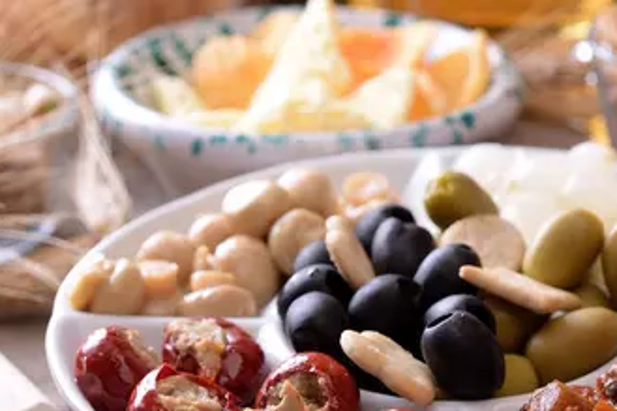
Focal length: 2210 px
- distance camera to the black olive seen at x=464, y=357: 0.640 m
- width of the black olive seen at x=464, y=357: 0.021 m
